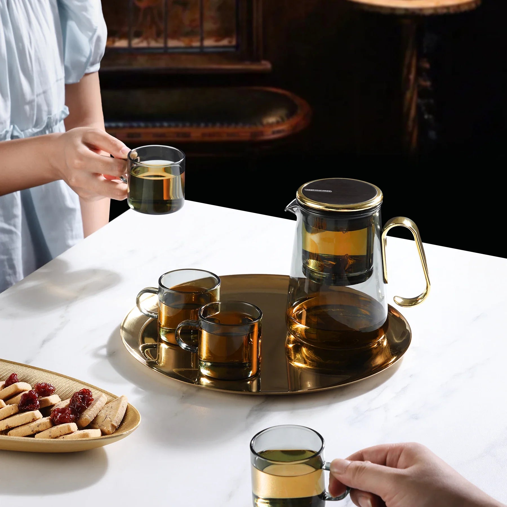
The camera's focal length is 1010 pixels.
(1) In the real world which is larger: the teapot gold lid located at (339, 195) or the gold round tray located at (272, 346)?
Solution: gold round tray
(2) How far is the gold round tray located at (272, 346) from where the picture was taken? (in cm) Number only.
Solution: 108.9
